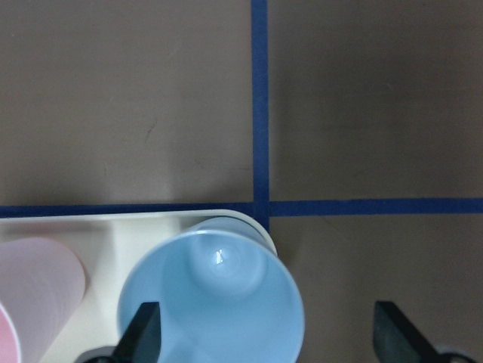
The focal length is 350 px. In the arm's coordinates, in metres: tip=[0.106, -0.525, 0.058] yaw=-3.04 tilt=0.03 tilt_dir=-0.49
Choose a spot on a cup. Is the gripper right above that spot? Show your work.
Cup: at (223, 289)
Going straight down, the gripper lands at: (265, 270)
Gap right in the picture ≈ -0.026 m
Gap up in the picture ≈ -0.013 m
Picture right, in the arm's axes = (cos(yaw), sin(yaw)) = (cos(-3.04), sin(-3.04)) = (-0.995, -0.101)
Picture up, in the arm's axes = (-sin(yaw), cos(yaw)) = (0.101, -0.995)
Move = gap right × picture right + gap up × picture up = -0.026 × (-0.995, -0.101) + (-0.013) × (0.101, -0.995) = (0.025, 0.016) m
Goal = tip + move = (0.106, -0.525) + (0.025, 0.016) = (0.131, -0.509) m
Length of the move = √(0.025² + 0.016²) = 0.030 m
Lined up (within 0.02 m)? 0.030 ≥ 0.02, so no
